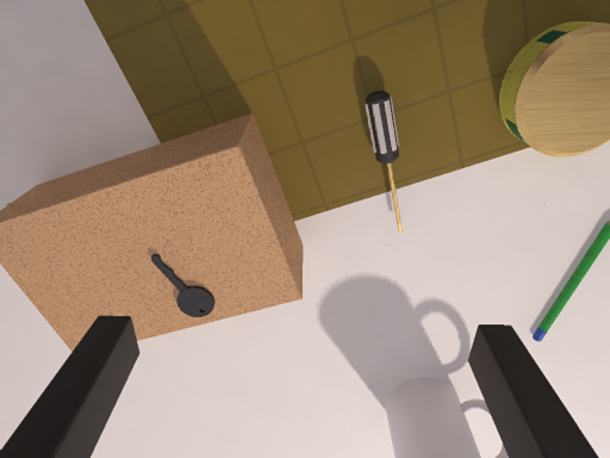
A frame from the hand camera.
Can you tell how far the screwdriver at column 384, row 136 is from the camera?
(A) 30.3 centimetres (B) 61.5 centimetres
A
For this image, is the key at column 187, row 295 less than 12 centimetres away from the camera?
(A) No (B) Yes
A
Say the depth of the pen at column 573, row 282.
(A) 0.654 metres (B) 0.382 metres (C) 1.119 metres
B
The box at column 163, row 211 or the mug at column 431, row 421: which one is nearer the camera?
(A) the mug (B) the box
B
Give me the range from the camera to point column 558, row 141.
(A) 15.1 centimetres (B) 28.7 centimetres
B
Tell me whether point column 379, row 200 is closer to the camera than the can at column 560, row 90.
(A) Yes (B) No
B
